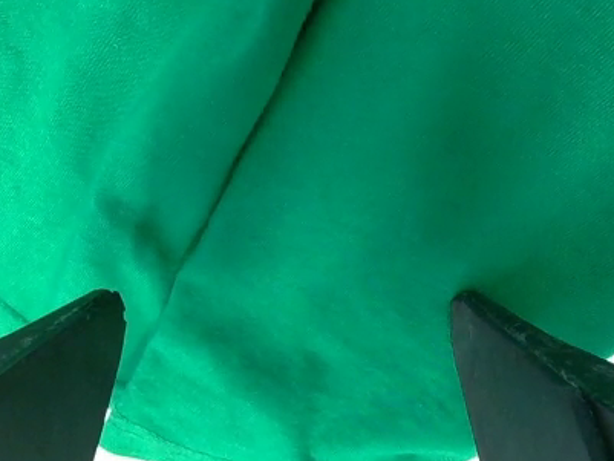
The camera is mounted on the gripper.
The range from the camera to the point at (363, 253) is 14.0 cm.
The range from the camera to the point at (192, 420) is 19.5 cm.
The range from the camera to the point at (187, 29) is 12.2 cm.
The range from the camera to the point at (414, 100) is 11.7 cm.
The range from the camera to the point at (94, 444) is 13.0 cm.
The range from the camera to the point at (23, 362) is 9.9 cm.
